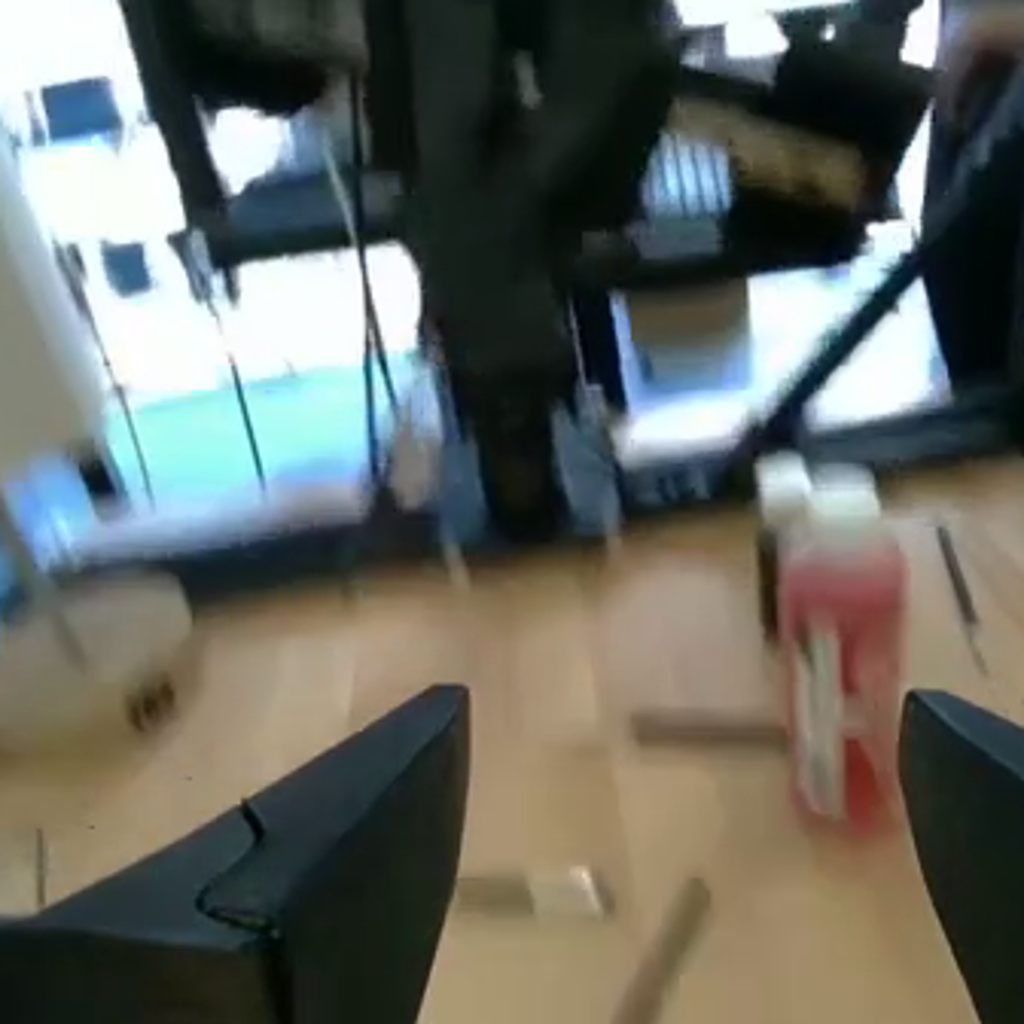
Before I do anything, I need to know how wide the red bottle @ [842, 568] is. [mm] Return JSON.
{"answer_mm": 46}
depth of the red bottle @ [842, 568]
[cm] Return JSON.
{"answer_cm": 37.0}
